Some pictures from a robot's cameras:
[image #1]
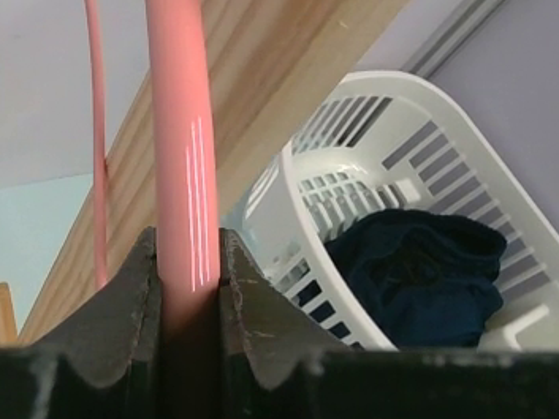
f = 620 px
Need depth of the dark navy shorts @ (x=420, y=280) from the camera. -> ~713 mm
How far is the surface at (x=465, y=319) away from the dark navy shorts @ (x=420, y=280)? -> ~60 mm
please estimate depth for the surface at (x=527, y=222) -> ~752 mm
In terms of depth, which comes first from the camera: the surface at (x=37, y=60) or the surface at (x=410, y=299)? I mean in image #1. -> the surface at (x=37, y=60)
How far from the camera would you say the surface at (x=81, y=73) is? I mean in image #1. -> ~510 mm
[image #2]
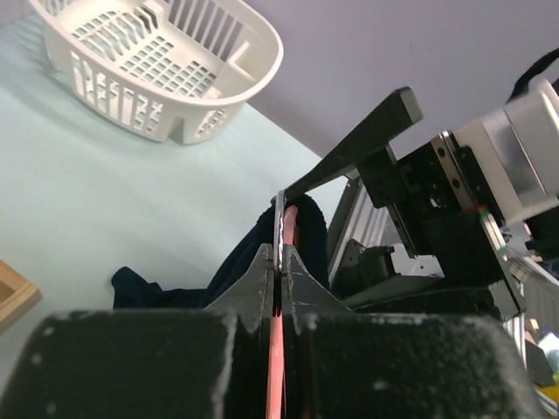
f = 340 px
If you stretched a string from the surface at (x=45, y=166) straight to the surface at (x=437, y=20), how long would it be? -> ~683 mm
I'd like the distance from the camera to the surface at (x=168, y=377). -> ~31 mm
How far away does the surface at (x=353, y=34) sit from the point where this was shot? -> ~639 mm
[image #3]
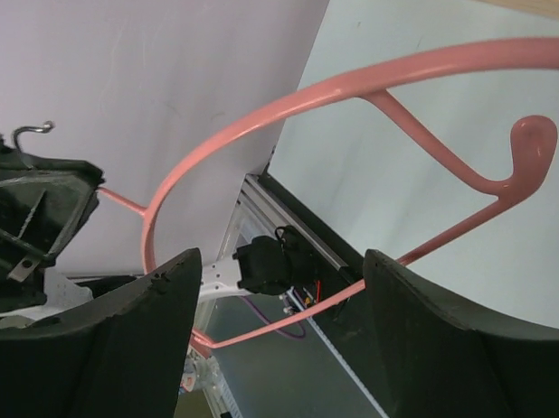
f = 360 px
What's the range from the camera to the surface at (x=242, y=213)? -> ~865 mm
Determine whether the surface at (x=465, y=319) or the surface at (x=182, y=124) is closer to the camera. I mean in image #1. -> the surface at (x=182, y=124)
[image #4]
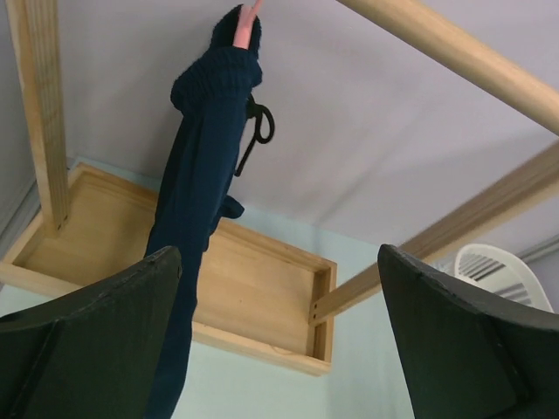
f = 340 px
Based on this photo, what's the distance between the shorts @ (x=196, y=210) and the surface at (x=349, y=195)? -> ~573 mm
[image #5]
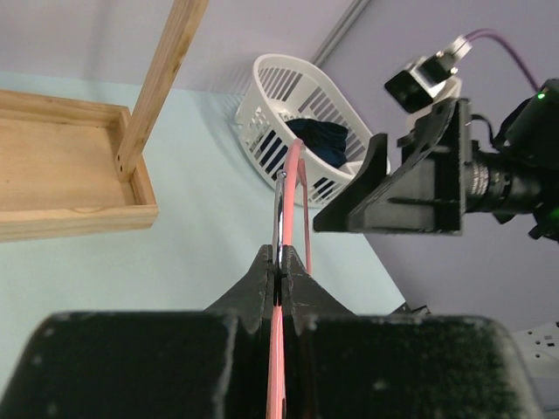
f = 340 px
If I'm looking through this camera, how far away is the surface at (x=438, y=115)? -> ~257 mm
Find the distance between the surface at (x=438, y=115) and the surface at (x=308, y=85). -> ~781 mm
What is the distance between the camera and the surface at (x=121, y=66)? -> ~695 mm
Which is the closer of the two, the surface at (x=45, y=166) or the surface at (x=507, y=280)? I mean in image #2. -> the surface at (x=507, y=280)
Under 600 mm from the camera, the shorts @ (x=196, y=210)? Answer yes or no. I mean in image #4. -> yes
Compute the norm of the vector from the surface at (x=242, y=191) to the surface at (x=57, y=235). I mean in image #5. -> ~370 mm
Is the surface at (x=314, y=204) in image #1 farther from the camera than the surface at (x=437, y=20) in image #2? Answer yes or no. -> yes
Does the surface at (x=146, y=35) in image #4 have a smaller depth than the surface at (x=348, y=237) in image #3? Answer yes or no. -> yes
